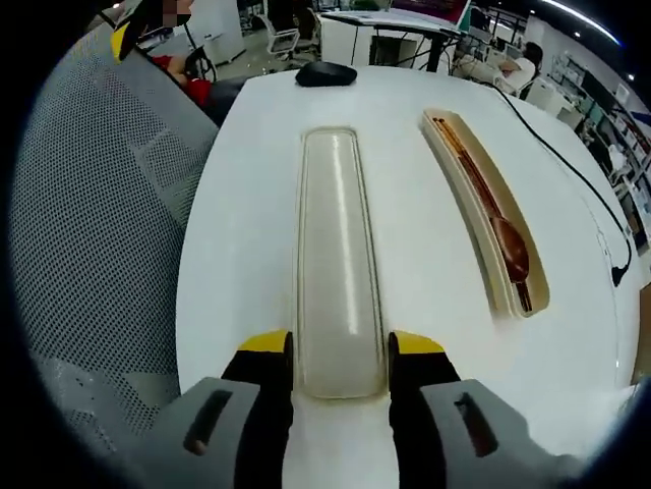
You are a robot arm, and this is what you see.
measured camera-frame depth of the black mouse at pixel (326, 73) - 0.261 m
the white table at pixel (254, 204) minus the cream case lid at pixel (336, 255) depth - 0.027 m
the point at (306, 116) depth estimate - 0.230 m
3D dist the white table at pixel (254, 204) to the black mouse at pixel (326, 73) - 0.248 m
